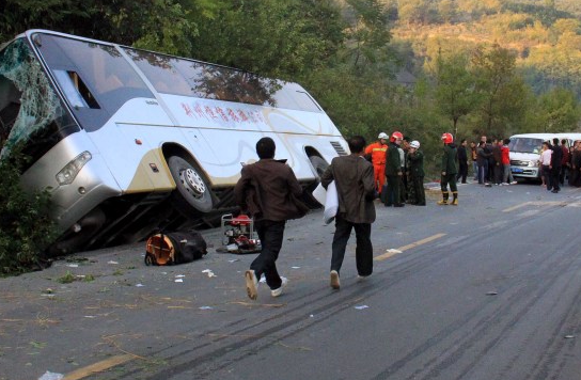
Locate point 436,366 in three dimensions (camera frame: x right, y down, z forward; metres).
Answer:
(1.00, 1.21, 5.73)

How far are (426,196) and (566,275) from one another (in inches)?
509

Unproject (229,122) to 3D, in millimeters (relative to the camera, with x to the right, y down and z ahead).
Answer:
(-1112, -1228, 14651)

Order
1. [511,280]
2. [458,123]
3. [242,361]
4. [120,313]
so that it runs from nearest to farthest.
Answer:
[242,361]
[120,313]
[511,280]
[458,123]

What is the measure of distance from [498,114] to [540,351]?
4039cm

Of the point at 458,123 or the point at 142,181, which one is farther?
the point at 458,123

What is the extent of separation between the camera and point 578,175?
30.1 m

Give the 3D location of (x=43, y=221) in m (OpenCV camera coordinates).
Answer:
(-2.99, 0.38, 9.79)

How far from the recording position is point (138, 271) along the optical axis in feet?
31.3

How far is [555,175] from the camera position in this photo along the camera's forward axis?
26.3 metres

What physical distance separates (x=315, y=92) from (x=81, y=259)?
18881 millimetres

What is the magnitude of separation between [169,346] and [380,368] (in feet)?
5.12

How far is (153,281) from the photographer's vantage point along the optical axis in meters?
8.89

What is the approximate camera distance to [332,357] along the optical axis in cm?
591

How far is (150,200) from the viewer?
11.2m

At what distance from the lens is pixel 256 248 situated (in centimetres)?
1104

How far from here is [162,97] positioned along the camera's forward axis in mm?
12876

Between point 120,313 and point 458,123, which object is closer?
point 120,313

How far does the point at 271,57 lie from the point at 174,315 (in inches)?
565

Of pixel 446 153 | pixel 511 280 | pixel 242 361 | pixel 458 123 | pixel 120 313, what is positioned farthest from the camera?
pixel 458 123

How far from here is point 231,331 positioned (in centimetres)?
657

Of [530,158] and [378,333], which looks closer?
[378,333]

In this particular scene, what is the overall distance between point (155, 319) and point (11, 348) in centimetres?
135
